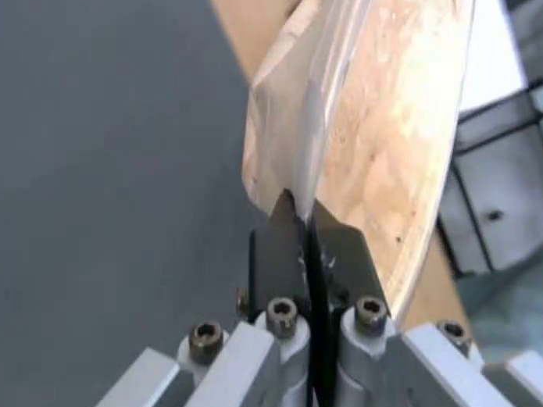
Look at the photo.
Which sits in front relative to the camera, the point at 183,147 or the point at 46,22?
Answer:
The point at 46,22.
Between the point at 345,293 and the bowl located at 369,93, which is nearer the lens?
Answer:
The point at 345,293.
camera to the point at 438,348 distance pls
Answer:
0.080 metres.
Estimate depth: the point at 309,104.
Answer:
0.140 metres.
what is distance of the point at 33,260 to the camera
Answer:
0.184 metres.
